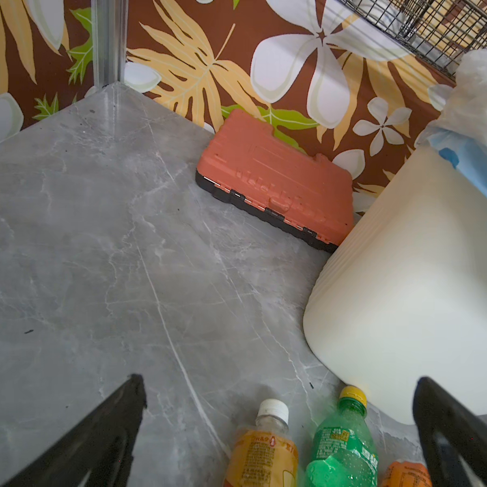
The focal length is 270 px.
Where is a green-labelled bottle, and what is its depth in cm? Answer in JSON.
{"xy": [345, 460], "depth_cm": 23.8}
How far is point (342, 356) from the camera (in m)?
0.305
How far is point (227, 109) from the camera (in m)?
0.531
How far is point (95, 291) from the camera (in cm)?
28.1
